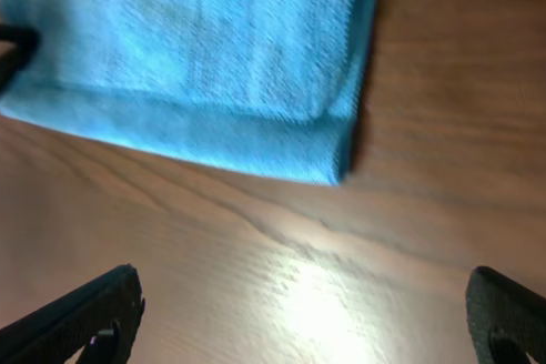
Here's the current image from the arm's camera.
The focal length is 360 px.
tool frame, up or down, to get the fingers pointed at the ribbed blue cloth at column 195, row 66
up
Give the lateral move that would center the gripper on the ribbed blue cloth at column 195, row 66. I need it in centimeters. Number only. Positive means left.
+6.2
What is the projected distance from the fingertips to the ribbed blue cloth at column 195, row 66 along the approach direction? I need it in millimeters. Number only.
143
